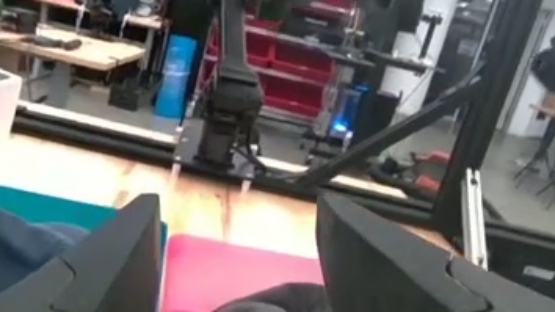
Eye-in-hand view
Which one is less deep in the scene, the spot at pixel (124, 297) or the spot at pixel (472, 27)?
spot at pixel (124, 297)
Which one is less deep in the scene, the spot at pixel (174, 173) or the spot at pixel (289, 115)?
spot at pixel (174, 173)
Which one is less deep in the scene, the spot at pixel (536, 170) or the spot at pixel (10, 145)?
spot at pixel (10, 145)
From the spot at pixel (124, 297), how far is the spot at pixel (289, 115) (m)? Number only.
3.88
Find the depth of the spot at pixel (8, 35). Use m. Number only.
1.86
